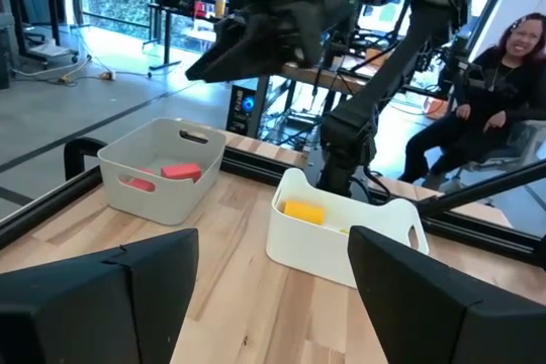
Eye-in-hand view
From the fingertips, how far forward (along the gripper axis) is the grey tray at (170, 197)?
Around 321 millimetres to go.
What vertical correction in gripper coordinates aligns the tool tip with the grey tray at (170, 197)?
The gripper should go 115 millimetres down.
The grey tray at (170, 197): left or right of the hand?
The grey tray at (170, 197)? left.
